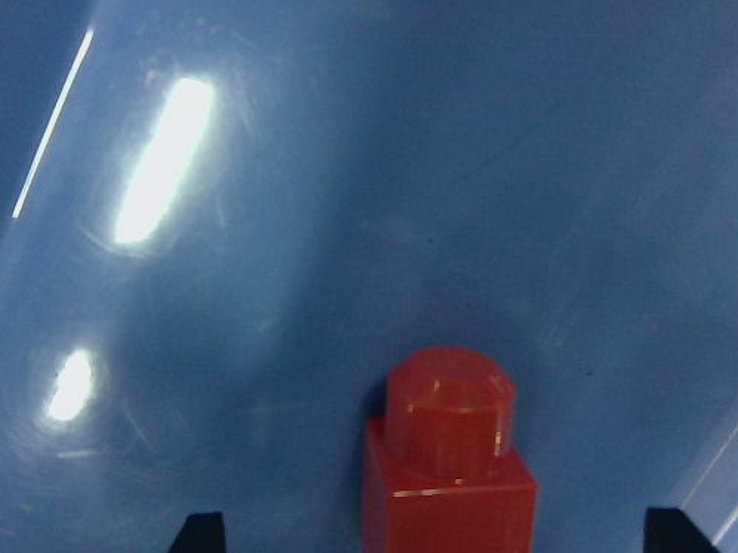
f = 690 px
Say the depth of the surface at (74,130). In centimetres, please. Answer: ~13.5 cm.
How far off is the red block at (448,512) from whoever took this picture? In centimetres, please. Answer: ~14.2 cm.
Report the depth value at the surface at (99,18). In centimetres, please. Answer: ~13.0 cm.
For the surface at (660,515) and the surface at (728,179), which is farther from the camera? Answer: The surface at (728,179).
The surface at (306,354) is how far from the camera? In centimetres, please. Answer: ~15.7 cm.
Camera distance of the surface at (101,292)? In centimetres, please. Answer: ~14.6 cm.
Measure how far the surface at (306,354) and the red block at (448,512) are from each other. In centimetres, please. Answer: ~4.6 cm.
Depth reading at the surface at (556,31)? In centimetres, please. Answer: ~14.2 cm.
